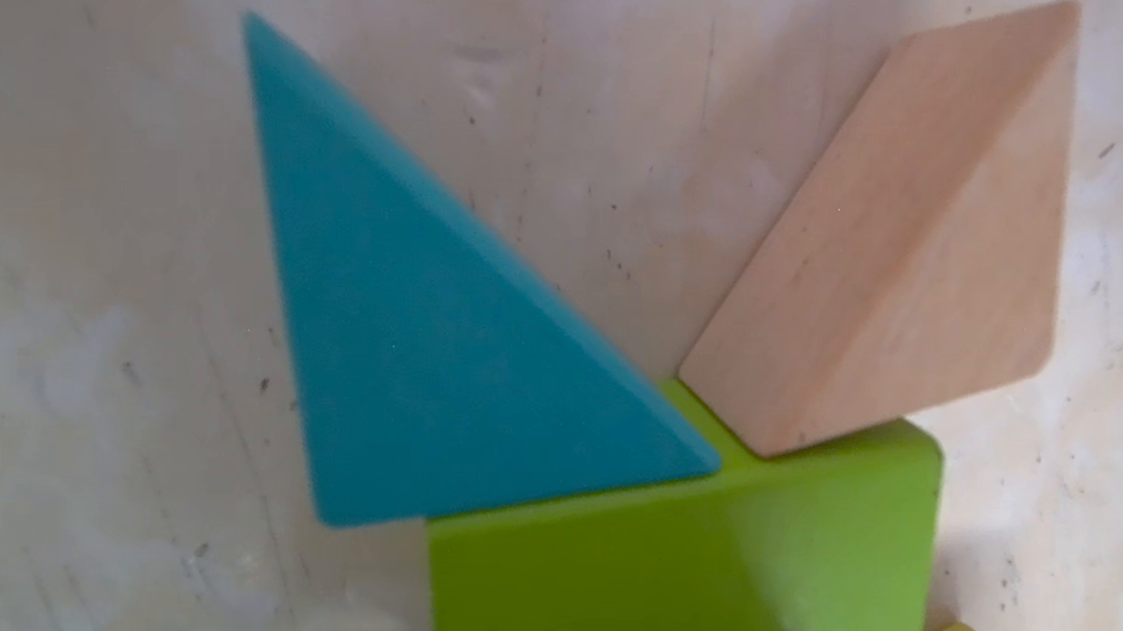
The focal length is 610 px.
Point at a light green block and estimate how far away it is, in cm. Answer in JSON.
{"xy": [636, 606], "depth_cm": 6.6}
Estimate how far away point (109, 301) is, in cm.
7.1
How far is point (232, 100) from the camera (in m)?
0.070
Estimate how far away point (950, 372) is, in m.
0.072
